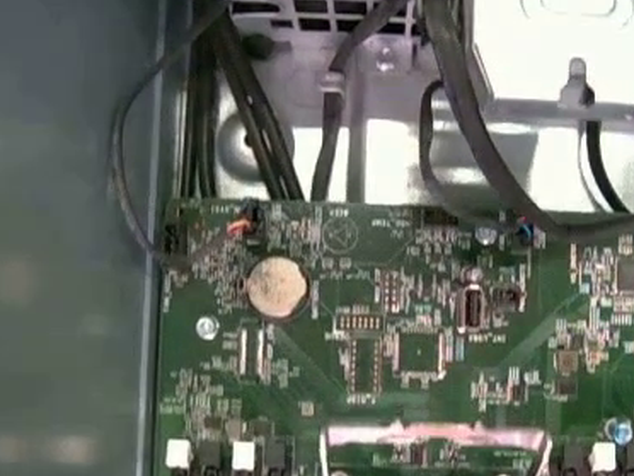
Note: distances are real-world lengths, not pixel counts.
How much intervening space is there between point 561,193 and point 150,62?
149 millimetres

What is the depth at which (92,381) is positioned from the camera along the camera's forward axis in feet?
0.62

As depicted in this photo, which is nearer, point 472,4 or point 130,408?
point 472,4

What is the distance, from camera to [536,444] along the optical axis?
21.9 centimetres

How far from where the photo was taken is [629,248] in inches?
8.89

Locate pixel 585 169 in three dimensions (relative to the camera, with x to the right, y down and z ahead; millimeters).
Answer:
(99, -25, 244)

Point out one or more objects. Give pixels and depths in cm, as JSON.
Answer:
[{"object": "round battery", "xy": [276, 289], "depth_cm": 22.8}]

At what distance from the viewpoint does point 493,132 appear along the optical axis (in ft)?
0.82

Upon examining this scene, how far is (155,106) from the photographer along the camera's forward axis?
0.785ft

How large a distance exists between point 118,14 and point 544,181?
15.1 centimetres

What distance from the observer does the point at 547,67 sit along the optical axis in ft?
0.51

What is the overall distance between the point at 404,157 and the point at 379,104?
2.2 cm

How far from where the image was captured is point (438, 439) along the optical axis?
222 mm

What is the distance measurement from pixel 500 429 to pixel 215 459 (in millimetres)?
94

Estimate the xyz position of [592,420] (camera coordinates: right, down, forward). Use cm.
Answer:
(9.4, 6.2, 21.8)

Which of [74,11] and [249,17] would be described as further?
[249,17]

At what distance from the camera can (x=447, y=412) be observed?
0.22 metres
